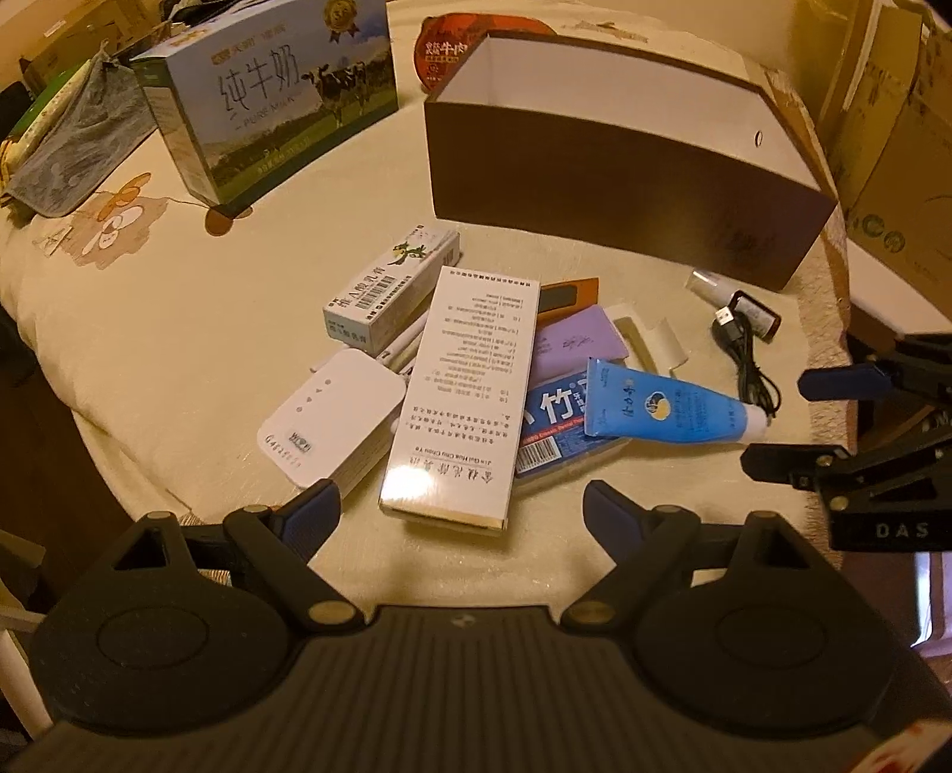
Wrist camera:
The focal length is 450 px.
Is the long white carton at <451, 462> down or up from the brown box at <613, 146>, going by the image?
down

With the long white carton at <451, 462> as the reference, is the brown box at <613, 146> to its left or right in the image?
right

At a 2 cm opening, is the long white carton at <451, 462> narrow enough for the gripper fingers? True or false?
false

